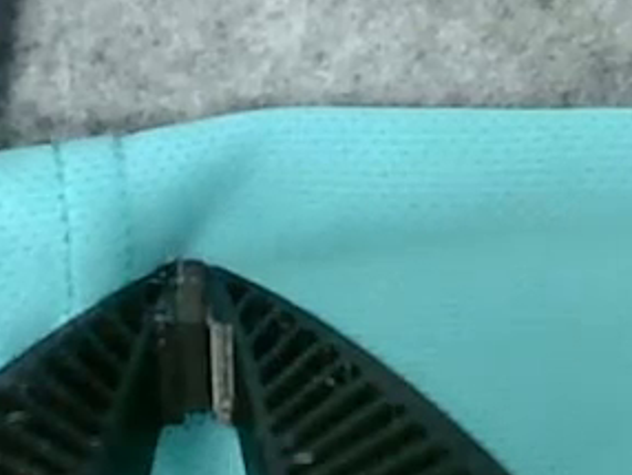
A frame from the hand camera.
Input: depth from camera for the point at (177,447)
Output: ~12.3 centimeters
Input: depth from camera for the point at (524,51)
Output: ~12.0 centimeters
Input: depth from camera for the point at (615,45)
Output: ~12.1 centimeters
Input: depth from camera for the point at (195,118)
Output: ~11.9 centimeters
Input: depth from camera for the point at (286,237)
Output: ~12.1 centimeters
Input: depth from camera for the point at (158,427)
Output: ~11.1 centimeters
